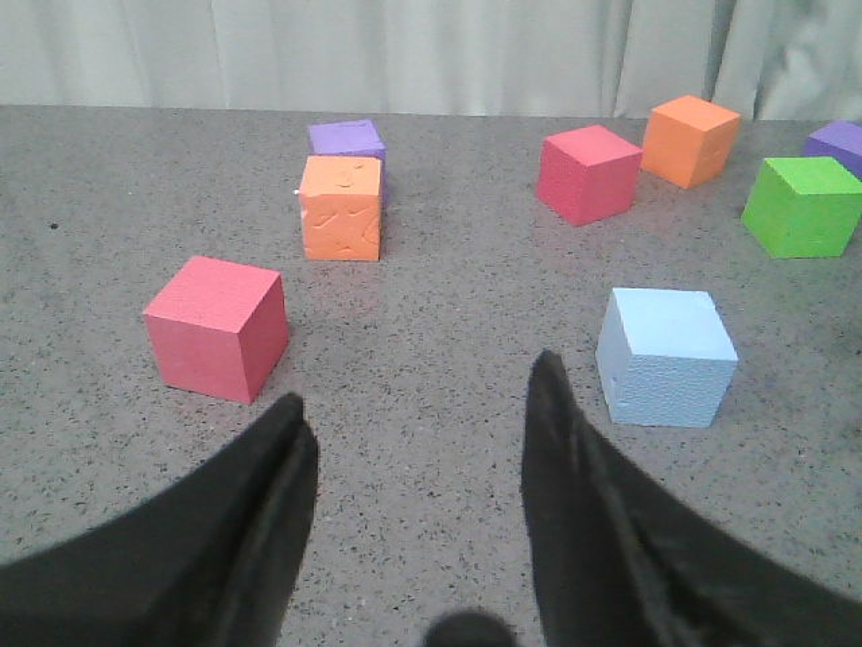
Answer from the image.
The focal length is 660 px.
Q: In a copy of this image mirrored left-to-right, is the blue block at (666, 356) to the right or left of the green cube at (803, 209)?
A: right
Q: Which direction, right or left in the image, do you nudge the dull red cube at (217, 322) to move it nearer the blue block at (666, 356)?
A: right
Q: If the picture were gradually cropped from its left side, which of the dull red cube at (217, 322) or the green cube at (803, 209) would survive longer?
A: the green cube
